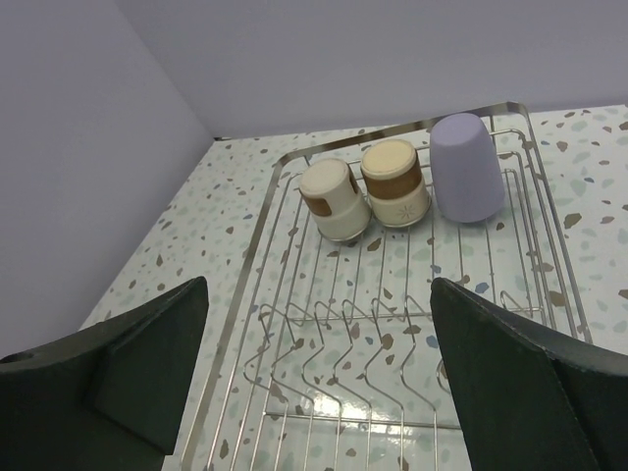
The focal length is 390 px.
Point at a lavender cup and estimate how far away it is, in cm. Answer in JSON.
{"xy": [467, 181], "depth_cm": 40.4}
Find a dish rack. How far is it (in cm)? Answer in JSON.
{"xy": [328, 382], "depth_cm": 42.6}
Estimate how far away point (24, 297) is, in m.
0.620
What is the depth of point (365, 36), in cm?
57.0
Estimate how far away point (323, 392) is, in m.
0.417
